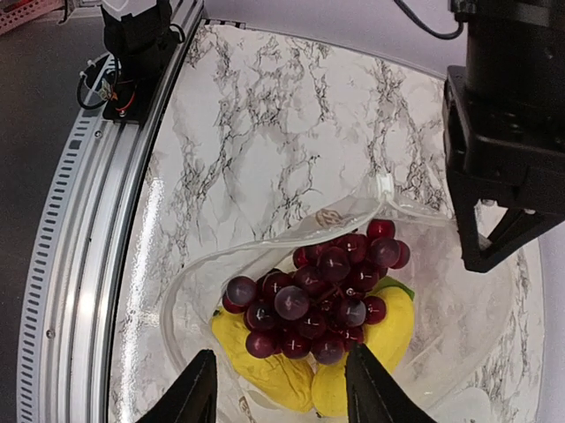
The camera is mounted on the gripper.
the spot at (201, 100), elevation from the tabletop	0cm
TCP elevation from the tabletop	25cm
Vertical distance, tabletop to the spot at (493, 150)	30cm
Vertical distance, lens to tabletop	35cm
